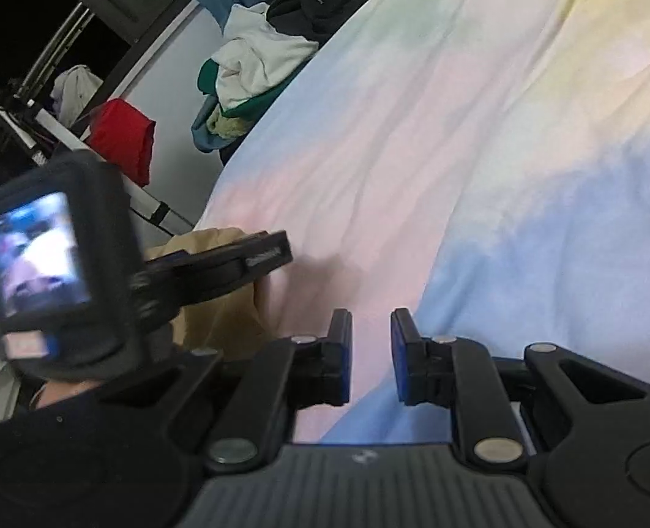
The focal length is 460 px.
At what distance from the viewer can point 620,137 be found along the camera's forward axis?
181mm

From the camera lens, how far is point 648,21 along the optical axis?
7.63 inches

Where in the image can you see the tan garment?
[225,316]

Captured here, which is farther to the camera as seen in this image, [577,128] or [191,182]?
[191,182]

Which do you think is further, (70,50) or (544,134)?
(70,50)

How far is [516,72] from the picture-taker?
0.859 feet

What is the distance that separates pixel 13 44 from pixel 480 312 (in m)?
1.990

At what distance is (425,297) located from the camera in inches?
8.70

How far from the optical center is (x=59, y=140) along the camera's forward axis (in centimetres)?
94.3

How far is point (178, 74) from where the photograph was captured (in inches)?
55.66

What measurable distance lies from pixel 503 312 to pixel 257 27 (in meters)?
1.103

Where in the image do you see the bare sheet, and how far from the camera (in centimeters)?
(605,108), 19.6 centimeters

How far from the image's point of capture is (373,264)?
0.269 metres

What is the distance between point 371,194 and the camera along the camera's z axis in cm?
30.4

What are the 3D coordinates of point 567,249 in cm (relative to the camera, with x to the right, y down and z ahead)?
(10.5, -0.4, 17.7)

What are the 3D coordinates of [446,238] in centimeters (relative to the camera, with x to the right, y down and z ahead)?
(6.4, -1.3, 23.2)

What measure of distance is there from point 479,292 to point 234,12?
48.88 inches

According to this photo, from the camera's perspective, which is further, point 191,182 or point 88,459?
point 191,182

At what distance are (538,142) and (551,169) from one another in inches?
0.86
